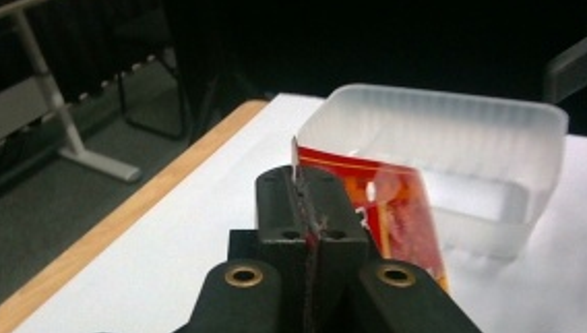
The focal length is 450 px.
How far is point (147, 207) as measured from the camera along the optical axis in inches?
21.94

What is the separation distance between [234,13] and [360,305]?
4.881ft

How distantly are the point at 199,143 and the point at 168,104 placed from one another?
1.620 metres

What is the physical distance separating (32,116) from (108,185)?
39.4 centimetres

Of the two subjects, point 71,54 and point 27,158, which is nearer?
point 27,158

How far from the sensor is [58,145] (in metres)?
1.982

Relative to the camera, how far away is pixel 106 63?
7.992 feet

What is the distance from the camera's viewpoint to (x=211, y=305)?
0.063m

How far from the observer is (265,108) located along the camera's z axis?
723 millimetres

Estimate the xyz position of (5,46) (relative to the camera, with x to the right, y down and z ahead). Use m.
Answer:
(-1.207, -0.504, 1.793)

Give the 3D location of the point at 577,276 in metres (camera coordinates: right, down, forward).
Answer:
(0.246, 0.096, 0.408)

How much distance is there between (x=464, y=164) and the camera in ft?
1.755

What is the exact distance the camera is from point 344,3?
1145 mm

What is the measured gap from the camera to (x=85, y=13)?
225.4cm

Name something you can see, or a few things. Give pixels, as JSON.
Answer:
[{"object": "packet", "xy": [399, 203]}]

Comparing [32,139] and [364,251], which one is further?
[32,139]

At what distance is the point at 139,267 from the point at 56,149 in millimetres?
1765

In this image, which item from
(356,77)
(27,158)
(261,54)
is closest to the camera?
(356,77)
